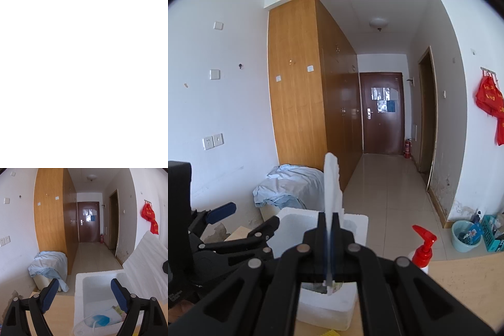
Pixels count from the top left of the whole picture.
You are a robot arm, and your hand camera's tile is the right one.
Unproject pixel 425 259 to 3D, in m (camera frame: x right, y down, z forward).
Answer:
(0.122, 0.118, 0.159)

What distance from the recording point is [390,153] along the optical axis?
12.059 feet

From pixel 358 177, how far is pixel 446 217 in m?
1.563

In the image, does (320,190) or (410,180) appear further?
(410,180)

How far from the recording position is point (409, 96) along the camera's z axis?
308.8 centimetres

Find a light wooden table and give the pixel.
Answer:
[469,279]

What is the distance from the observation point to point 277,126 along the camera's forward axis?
1.529 meters

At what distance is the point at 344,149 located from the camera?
2.128 metres

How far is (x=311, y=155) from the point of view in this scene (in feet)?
5.070

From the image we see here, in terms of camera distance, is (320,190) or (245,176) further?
(320,190)

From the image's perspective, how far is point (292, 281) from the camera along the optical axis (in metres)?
0.053

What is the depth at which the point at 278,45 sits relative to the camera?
46.93 inches

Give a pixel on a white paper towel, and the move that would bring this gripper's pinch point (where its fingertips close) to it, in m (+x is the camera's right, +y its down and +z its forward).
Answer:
(332, 181), offset (0.003, -0.032, 0.001)

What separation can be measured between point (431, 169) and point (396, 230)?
105.8 cm

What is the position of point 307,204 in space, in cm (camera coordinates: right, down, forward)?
(-22.7, 29.7, 125.2)

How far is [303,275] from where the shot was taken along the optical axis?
0.065 meters

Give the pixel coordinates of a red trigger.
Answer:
[426, 244]

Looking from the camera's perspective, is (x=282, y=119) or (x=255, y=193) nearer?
(x=255, y=193)

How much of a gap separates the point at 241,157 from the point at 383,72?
341.9 centimetres

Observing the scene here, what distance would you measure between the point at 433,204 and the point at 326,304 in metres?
2.009
